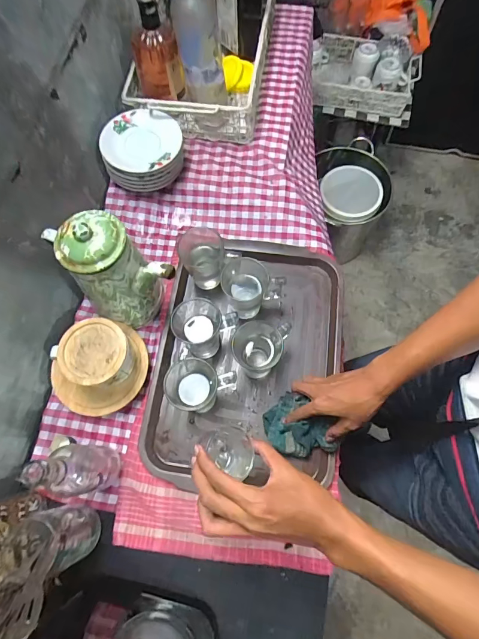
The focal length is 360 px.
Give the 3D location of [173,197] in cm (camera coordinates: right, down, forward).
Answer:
(-13.3, -24.5, 72.4)

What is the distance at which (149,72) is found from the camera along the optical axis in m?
0.68

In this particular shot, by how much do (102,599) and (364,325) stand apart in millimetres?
1189

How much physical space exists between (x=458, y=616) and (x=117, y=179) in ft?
2.46

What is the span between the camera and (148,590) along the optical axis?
506mm

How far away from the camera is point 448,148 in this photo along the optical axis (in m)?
1.75

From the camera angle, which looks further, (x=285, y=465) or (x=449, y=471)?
(x=449, y=471)

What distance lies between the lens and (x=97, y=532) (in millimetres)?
535

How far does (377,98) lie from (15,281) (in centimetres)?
124.5

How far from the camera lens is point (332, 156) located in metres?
1.37

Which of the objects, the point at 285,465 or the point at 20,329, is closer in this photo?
the point at 285,465

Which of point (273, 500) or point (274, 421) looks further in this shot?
point (274, 421)

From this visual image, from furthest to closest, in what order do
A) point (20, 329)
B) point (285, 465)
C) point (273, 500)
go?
point (20, 329) > point (285, 465) > point (273, 500)

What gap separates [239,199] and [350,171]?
764 mm

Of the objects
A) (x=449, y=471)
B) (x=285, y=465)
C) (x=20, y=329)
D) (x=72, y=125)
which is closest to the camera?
(x=285, y=465)

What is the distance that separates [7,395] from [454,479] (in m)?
0.63

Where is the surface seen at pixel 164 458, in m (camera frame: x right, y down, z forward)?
(-0.117, 0.219, 0.568)

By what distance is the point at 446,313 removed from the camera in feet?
1.30

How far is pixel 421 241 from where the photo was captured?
155.7cm

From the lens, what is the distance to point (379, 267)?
4.937 ft

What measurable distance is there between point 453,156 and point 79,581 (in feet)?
6.95

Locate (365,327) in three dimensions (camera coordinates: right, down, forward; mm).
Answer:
(490, 31, 1403)

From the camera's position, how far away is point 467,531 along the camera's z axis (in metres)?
0.43
